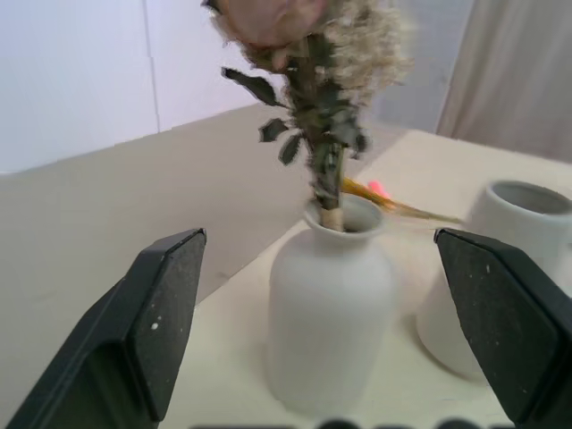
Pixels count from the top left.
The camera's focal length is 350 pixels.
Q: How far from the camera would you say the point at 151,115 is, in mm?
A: I'd estimate 694 mm.
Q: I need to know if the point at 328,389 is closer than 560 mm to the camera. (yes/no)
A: yes
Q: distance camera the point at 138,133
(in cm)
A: I'd estimate 68 cm.
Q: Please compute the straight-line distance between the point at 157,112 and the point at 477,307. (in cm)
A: Approximately 73 cm.
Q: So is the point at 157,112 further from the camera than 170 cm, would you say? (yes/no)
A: no
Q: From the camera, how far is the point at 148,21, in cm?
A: It's about 62 cm away.
